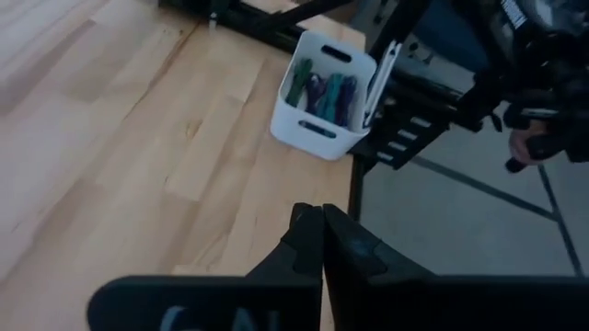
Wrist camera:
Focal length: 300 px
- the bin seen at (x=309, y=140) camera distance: 44.9 centimetres
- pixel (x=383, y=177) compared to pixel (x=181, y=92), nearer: Pixel (x=181, y=92)
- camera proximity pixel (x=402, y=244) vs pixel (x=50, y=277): Pixel (x=50, y=277)
